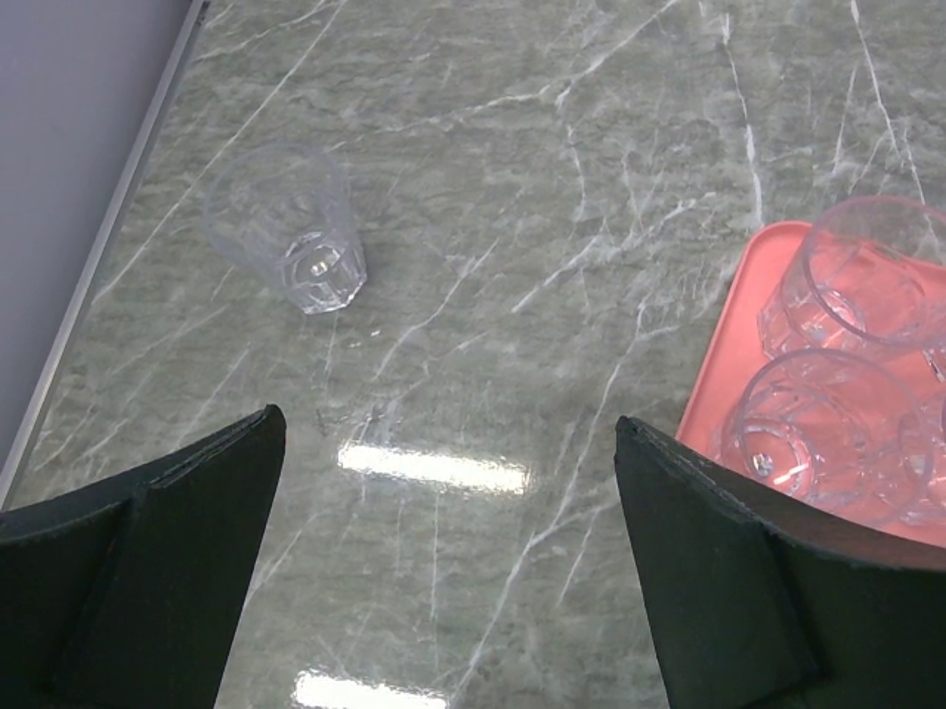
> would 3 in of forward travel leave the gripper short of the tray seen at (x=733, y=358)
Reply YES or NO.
YES
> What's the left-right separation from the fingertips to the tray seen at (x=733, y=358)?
6.7 in to the right
